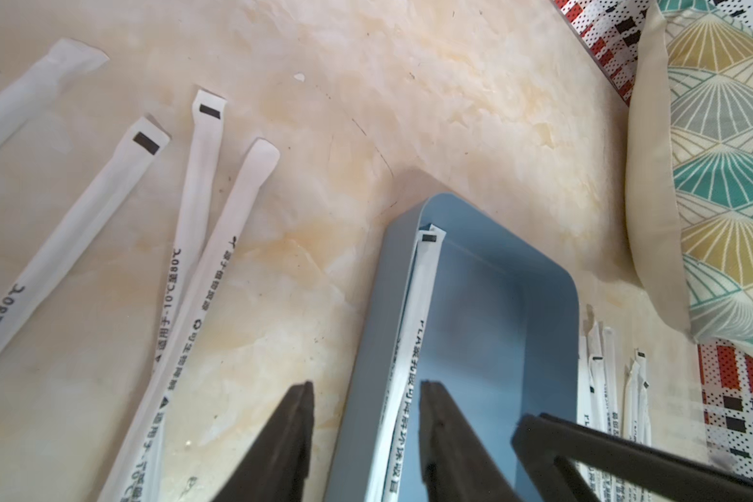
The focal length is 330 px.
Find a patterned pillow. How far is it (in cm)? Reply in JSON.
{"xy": [723, 156], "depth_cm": 35.3}
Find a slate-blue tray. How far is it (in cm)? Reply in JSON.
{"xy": [499, 349], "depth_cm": 26.0}
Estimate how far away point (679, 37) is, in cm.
40.1
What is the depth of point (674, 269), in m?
0.333
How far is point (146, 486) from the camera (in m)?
0.128
